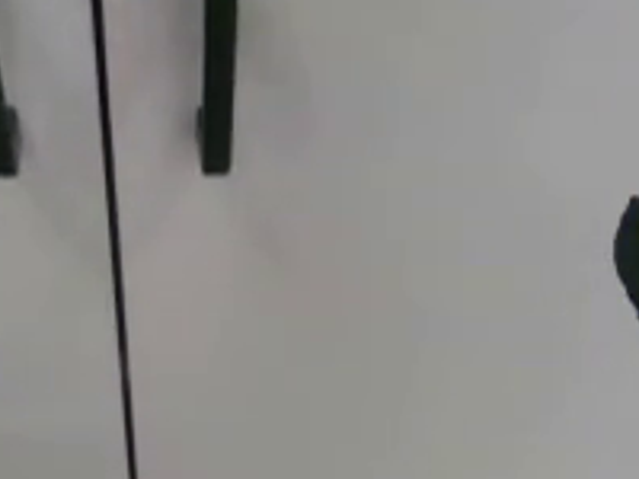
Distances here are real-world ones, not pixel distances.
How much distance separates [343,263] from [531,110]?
0.325 ft

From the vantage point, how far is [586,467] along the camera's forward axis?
0.583m

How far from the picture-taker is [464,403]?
527 millimetres

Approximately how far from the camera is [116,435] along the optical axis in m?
0.537

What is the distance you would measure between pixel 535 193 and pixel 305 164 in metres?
0.095

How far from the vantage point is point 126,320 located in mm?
455

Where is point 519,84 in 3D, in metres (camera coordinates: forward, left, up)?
(0.393, -0.070, 0.056)

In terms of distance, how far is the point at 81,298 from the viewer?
1.512 feet

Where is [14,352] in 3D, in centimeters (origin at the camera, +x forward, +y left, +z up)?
(48.0, 14.5, -5.4)

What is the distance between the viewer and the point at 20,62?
0.365 meters

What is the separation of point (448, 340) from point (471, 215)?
7.8 centimetres

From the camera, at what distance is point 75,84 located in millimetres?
374

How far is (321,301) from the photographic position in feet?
1.507

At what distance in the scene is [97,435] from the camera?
535 millimetres

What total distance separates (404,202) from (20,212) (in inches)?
6.12

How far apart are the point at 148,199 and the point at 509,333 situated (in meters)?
0.183

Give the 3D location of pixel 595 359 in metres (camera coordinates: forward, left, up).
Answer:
(0.515, -0.126, -0.057)

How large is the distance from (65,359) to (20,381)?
2.9 cm
